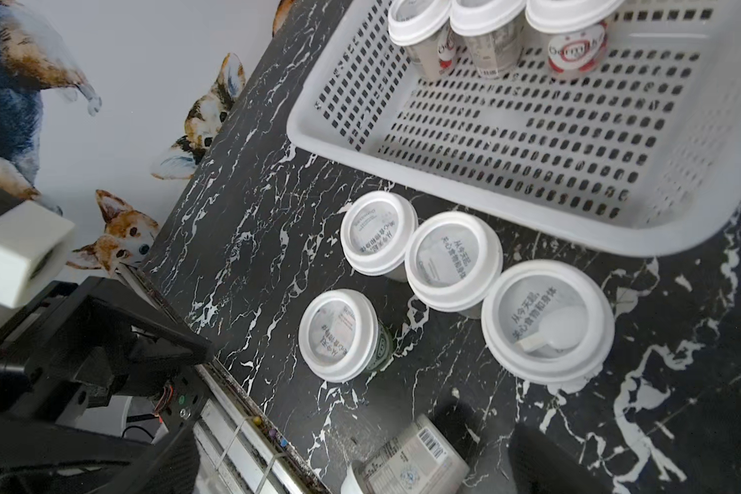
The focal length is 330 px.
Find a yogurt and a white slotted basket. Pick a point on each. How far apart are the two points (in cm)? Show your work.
Yogurt: at (453, 254), depth ≈ 24.6 cm
White slotted basket: at (618, 158), depth ≈ 27.6 cm
Offset across the image ≈ 16.4 cm
Depth offset = 27.6 - 24.6 = 3.0 cm
Total distance = √(offset across the image² + depth offset²) = √(16.4² + 3.0²) = 16.7 cm
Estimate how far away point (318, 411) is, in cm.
34.3
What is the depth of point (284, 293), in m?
0.42
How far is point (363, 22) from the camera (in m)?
0.38
